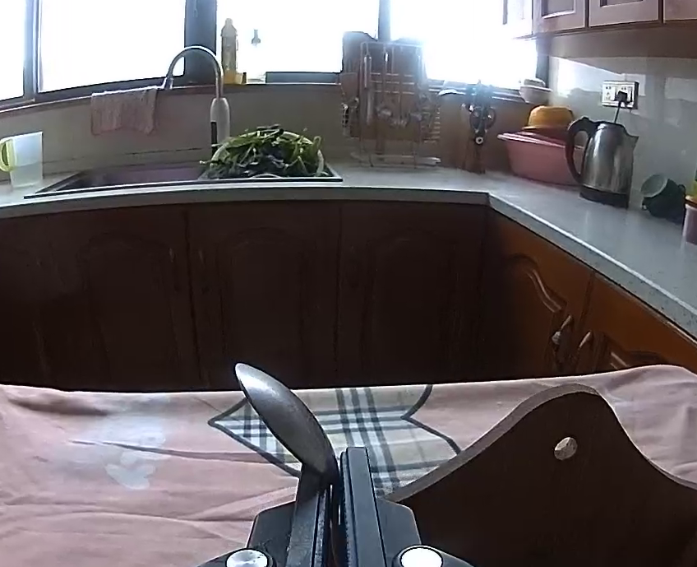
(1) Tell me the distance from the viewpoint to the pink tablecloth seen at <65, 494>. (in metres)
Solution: About 0.286 metres.
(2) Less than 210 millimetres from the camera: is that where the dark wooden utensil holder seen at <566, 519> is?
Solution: Yes.
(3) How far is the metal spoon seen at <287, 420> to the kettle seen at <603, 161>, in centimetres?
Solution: About 135.6 centimetres.
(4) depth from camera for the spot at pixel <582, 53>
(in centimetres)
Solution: About 155.5 centimetres.
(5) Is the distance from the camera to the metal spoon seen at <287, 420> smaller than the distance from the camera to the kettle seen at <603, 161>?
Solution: Yes.
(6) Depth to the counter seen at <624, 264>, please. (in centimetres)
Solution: About 69.5 centimetres.
